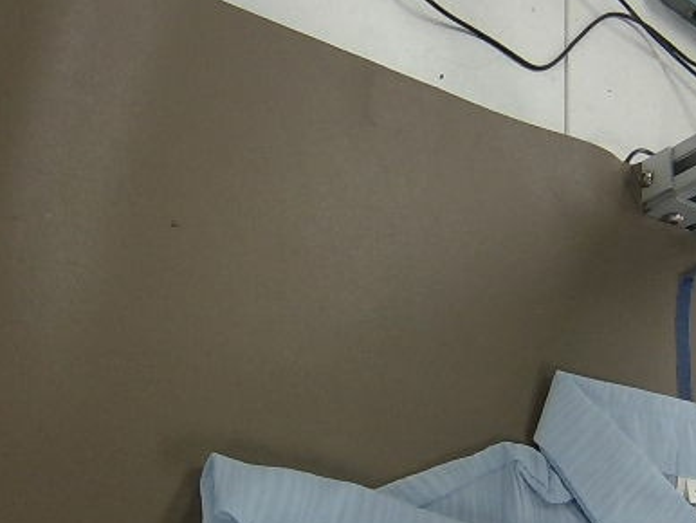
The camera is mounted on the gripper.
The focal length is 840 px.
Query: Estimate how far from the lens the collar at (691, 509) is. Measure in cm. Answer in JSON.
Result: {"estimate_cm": 40.9}
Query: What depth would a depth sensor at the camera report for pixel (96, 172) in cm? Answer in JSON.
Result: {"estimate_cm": 33.3}
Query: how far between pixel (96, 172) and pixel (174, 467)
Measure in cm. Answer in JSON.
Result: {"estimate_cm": 12.0}
